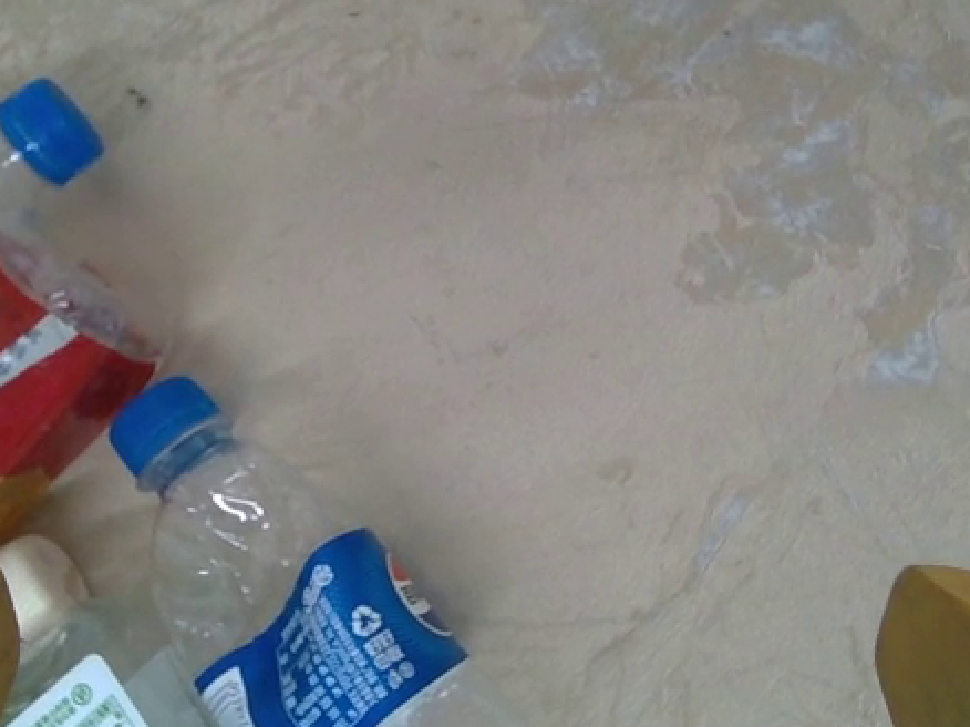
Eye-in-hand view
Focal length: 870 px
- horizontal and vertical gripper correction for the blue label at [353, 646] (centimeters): left by 2 and down by 9
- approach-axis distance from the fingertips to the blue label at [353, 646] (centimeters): 7
